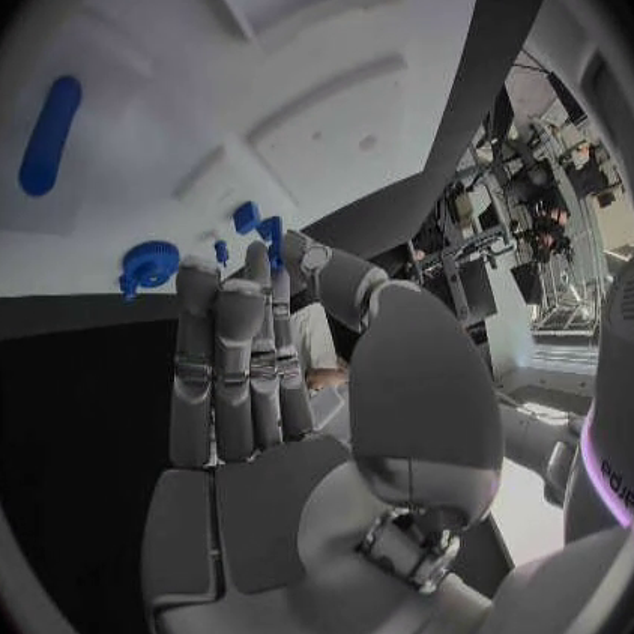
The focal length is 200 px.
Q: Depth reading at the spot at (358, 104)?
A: ~0.104 metres
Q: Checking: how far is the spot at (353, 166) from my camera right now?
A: ~0.170 metres
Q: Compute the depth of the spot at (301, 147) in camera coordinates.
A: ~0.129 metres
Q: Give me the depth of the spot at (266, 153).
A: ~0.123 metres
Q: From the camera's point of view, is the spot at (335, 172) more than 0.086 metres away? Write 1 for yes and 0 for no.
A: 1
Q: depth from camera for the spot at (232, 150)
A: ~0.111 metres
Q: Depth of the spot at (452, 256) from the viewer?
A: ~1.034 metres
